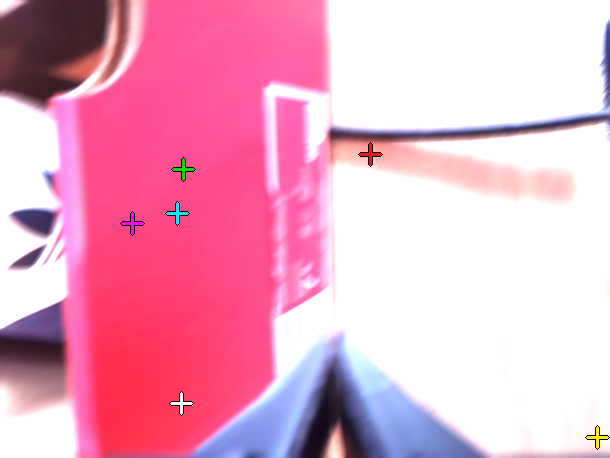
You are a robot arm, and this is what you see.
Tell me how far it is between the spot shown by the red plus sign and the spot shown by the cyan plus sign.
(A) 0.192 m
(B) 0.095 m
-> B
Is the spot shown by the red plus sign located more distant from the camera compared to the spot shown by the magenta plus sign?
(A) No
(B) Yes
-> B
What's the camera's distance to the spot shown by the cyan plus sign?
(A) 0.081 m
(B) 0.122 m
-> B
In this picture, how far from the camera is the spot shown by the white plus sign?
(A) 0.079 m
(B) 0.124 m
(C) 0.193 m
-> B
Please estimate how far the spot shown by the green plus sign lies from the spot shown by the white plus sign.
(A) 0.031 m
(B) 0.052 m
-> B
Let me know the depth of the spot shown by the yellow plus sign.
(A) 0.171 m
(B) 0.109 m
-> A
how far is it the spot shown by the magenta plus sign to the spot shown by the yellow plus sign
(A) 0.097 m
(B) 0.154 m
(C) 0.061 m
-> B
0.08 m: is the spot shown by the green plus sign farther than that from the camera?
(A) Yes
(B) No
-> A
